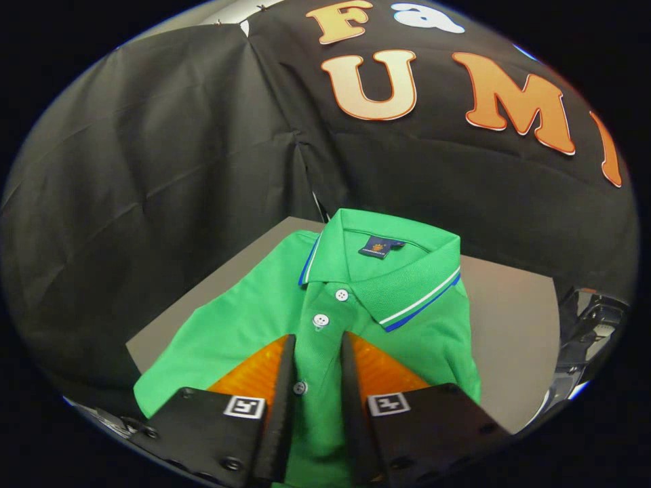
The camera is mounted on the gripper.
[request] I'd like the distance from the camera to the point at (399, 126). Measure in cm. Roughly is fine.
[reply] 63
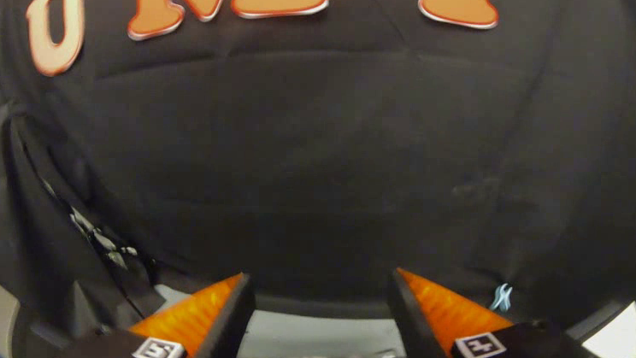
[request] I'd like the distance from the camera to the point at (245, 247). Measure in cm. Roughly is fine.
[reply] 76
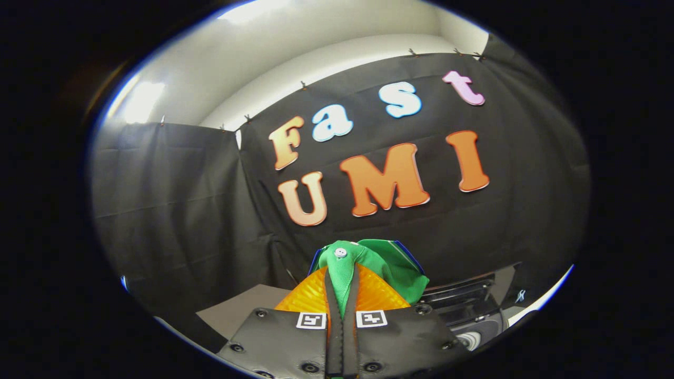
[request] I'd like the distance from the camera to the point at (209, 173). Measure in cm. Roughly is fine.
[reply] 90
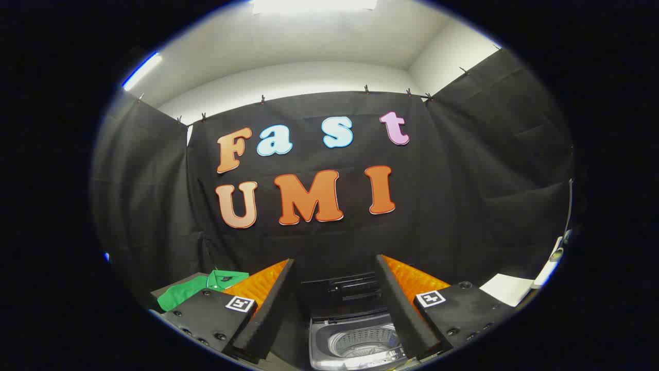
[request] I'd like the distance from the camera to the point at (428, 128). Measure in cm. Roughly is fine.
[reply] 115
